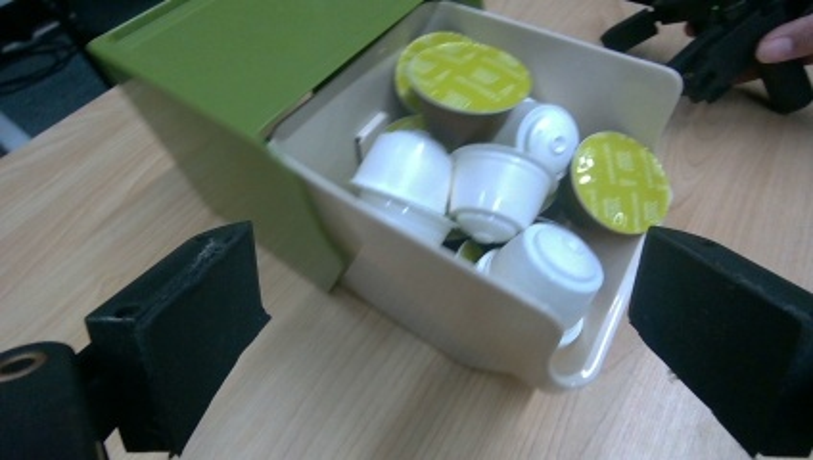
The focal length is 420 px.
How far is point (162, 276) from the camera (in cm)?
6.9
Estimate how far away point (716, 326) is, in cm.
7.2
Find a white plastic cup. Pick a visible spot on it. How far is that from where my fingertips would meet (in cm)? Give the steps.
Where the fingertips would meet: pixel (444, 254), depth ~ 11.2 cm
White plastic cup: pixel (501, 183), depth ~ 17.9 cm
Ahead = object depth - fingertip depth = 17.9 - 11.2 = 6.7 cm
Right of the fingertips ~ 3.1 cm
Down from the fingertips ~ -2.7 cm
Straight-line distance = sqrt(ahead**2 + right**2 + down**2) = sqrt(6.7**2 + 3.1**2 + (-2.7)**2) = 7.9 cm
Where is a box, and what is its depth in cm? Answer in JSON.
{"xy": [282, 171], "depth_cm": 15.3}
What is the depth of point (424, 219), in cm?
18.1
